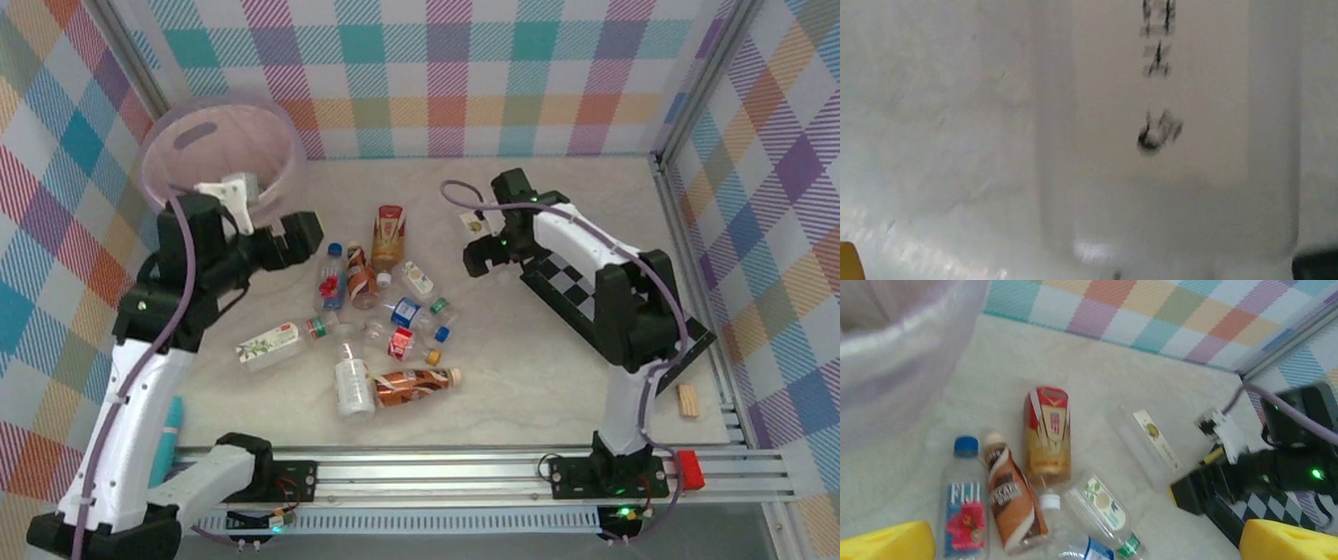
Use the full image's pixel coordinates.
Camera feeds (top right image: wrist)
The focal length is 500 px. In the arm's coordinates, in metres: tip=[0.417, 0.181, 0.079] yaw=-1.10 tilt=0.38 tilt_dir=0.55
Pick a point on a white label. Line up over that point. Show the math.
White label: pixel (1160, 27)
Where the gripper would land: (1111, 246)
Offset right in the image: about 0.010 m
Offset up in the image: about 0.044 m
Image right, in the arm's axes = (cos(yaw), sin(yaw)) = (cos(-1.10), sin(-1.10)) = (0.454, -0.891)
Image up, in the arm's axes = (-sin(yaw), cos(yaw)) = (0.891, 0.454)
Move = offset right * image right + offset up * image up = 0.010 * (0.454, -0.891) + 0.044 * (0.891, 0.454) = (0.044, 0.011) m
New position = tip + move = (0.417, 0.181) + (0.044, 0.011) = (0.461, 0.192) m
Length of the move = sqrt(0.044^2 + 0.011^2) = 0.045 m
Lined up already (within 0.02 m)? 0.045 >= 0.02, so no
